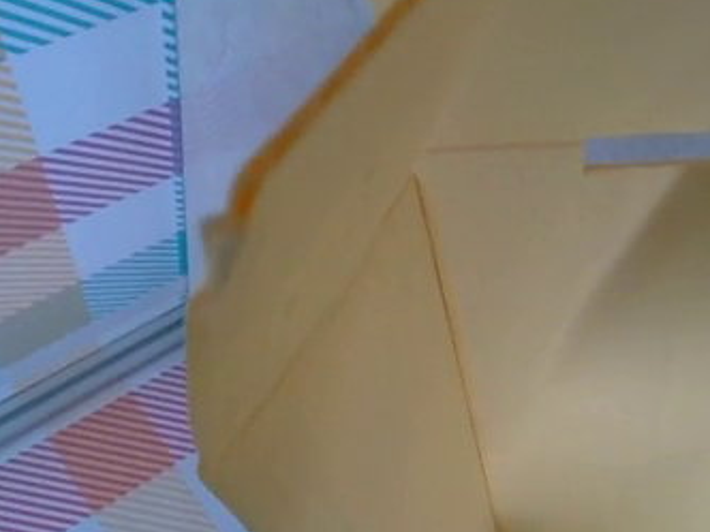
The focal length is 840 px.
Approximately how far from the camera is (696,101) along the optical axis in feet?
0.45

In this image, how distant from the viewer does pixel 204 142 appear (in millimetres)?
489

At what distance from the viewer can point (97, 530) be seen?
2.459ft

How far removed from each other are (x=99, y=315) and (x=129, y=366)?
9.2 cm

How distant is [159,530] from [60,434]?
13.1 centimetres

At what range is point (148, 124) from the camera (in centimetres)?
54.5

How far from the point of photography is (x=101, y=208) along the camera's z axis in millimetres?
593

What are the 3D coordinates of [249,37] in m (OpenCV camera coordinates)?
(-0.045, -0.098, 0.369)

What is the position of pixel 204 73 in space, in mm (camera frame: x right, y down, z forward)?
(-77, -97, 436)

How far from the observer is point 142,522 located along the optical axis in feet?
2.49

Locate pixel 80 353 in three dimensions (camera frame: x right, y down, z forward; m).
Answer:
(-0.253, 0.081, 0.771)

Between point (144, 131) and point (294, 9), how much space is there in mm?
252

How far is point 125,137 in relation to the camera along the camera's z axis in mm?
542

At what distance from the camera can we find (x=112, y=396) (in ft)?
2.64

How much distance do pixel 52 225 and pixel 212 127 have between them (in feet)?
0.58

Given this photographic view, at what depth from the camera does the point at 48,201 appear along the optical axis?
550 millimetres
